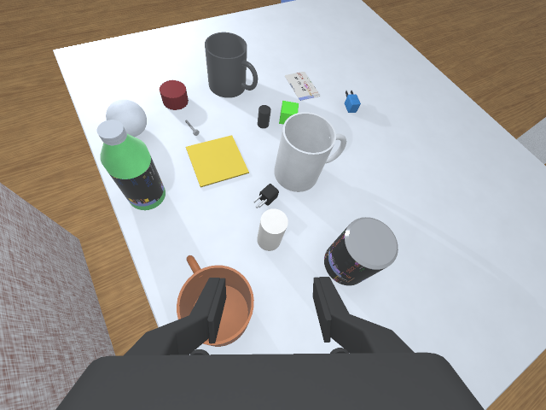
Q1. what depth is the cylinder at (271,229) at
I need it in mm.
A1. 406 millimetres

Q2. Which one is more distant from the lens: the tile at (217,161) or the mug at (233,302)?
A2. the tile

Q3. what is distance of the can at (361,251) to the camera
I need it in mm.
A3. 370 millimetres

